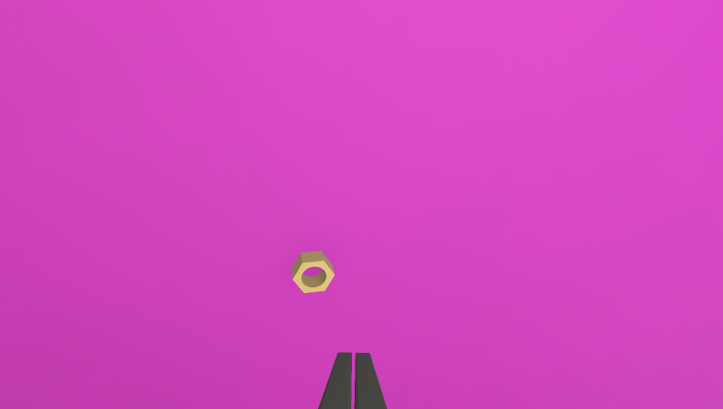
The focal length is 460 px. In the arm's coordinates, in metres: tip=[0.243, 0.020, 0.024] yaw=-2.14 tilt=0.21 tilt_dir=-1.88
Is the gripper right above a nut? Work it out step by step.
Nut: pixel (317, 279)
Spot straight below the gripper: (319, 238)
Gap right in the image ≈ -0.002 m
Gap up in the image ≈ -0.015 m
Image right, in the arm's axes = (cos(yaw), sin(yaw)) = (cos(-2.14), sin(-2.14)) = (-0.539, -0.842)
Image up, in the arm's axes = (-sin(yaw), cos(yaw)) = (0.842, -0.539)
Move = gap right * image right + gap up * image up = -0.002 * (-0.539, -0.842) + (-0.015) * (0.842, -0.539) = (-0.012, 0.010) m
Target = tip + move = (0.243, 0.020) + (-0.012, 0.010) = (0.231, 0.030) m
Distance to move = sqrt((-0.012)^2 + 0.010^2) = 0.016 m
Lined up (within 0.02 m)? 0.016 < 0.02, so yes
